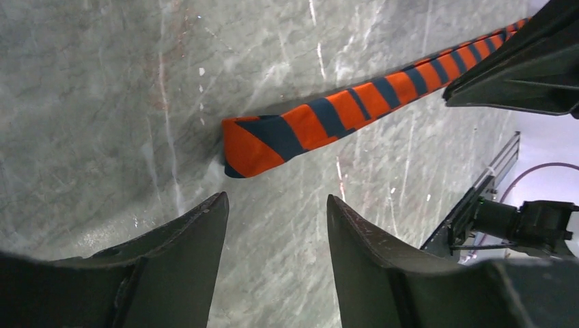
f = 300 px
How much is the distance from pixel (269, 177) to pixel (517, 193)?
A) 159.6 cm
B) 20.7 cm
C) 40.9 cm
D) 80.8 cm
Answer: D) 80.8 cm
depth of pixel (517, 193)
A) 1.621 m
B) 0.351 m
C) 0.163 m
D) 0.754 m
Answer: D) 0.754 m
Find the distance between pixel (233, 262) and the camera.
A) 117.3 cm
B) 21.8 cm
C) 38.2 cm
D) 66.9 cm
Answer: B) 21.8 cm
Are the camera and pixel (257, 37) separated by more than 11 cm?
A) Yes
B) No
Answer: A) Yes
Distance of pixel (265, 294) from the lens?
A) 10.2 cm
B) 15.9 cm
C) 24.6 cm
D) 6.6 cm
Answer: C) 24.6 cm
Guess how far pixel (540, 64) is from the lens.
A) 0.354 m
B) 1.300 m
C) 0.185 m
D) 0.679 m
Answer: C) 0.185 m
